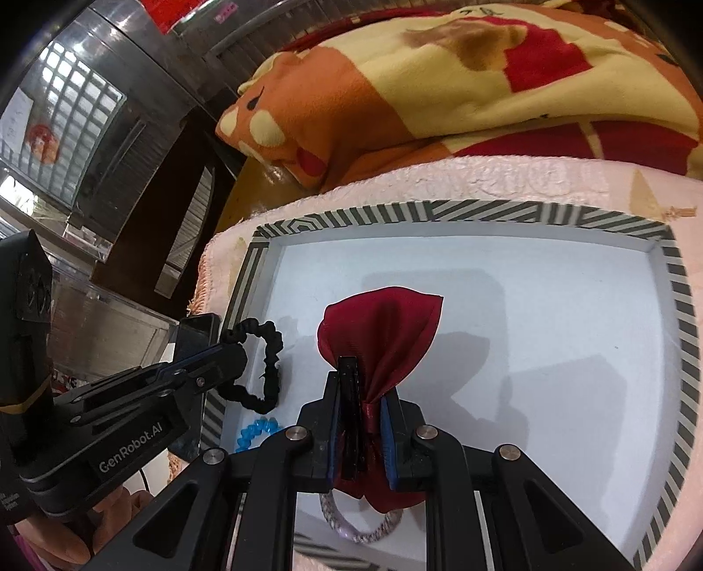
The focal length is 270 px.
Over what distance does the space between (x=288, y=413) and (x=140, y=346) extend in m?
2.132

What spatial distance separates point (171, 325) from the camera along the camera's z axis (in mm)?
1710

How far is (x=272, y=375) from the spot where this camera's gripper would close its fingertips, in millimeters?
83

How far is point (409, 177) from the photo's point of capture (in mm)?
175

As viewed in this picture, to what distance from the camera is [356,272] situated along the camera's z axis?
0.649 ft

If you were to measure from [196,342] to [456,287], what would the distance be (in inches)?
9.81

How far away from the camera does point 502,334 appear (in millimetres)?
142

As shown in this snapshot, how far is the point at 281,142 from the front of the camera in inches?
6.98

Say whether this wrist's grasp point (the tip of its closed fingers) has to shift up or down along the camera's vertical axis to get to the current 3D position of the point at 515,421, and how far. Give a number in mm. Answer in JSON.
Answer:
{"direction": "down", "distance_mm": 25}

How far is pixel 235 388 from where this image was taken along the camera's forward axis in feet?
0.566

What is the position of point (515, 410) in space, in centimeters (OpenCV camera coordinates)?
(9.0, 5.6, 12.5)

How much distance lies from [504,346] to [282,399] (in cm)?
15.6

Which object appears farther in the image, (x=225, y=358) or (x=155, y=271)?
(x=155, y=271)

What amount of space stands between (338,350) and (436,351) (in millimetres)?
78

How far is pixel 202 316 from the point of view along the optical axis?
25.7 centimetres

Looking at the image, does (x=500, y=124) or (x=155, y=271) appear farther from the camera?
(x=155, y=271)

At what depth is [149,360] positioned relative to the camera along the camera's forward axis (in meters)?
1.681

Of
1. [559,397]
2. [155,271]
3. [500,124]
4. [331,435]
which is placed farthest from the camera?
[155,271]

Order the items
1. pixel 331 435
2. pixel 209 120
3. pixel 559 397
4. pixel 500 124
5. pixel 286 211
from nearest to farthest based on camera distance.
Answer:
pixel 331 435, pixel 559 397, pixel 500 124, pixel 286 211, pixel 209 120

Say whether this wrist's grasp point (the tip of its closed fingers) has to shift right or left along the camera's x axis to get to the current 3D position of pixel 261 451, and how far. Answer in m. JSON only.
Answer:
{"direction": "left", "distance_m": 0.028}

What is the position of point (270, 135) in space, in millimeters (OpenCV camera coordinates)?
(-65, -137, 171)

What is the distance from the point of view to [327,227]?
0.200m

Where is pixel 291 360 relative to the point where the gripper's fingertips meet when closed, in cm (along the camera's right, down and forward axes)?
(-4.8, 0.0, 6.8)

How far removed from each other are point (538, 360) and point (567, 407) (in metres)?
0.035

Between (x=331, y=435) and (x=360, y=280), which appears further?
(x=360, y=280)

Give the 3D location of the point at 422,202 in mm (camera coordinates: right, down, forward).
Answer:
(42, -67, 153)

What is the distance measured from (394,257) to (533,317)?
10.3 centimetres
